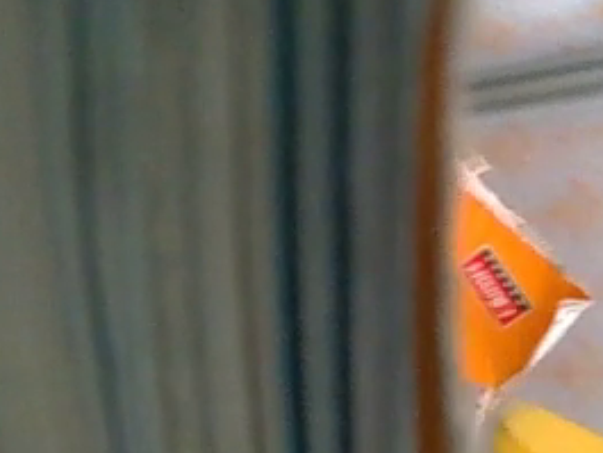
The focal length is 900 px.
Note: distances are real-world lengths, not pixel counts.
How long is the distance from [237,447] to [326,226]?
0.017 meters

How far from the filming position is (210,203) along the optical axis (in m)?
0.061

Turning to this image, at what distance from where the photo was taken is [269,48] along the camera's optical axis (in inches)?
2.33

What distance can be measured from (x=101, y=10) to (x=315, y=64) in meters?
0.015

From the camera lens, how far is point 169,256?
0.201ft

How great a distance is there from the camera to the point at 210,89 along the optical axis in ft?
0.196

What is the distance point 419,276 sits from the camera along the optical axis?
2.36 inches

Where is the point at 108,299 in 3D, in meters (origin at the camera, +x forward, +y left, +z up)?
(0.062, 0.013, -0.005)

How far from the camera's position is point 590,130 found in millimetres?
785

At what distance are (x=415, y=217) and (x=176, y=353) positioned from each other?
1.9 centimetres

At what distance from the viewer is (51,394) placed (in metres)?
0.064

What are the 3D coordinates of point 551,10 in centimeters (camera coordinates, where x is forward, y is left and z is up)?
(74.2, -20.9, 18.0)

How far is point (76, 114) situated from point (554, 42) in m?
0.776

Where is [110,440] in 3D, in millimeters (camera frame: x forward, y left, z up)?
(63, 13, -15)

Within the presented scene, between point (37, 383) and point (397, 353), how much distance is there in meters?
0.026

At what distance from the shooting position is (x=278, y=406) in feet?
0.202

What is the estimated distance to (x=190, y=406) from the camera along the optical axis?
6.2cm
